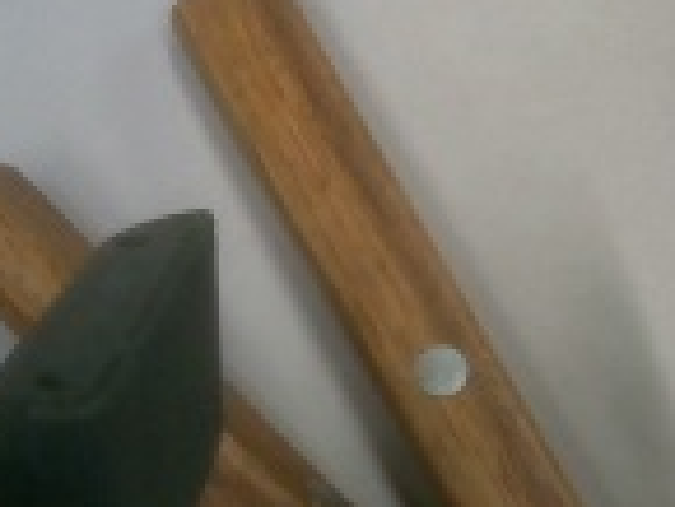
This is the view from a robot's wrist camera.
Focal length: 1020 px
### the depth at the riveted knife handle seen at (393, 355)?
A) 17.2 centimetres
B) 11.8 centimetres
B)

### What's the depth to the surface at (179, 276)?
A) 4.6 centimetres
B) 8.6 centimetres
C) 30.6 centimetres
D) 16.2 centimetres
B)

### how far is it the surface at (579, 174) to the riveted knife handle seen at (393, 355)
A) 8.3 centimetres
B) 12.1 centimetres
C) 5.7 centimetres
D) 3.9 centimetres
D)

### what depth is the surface at (374, 132) at
A) 9.7 centimetres
B) 13.9 centimetres
C) 6.8 centimetres
B)

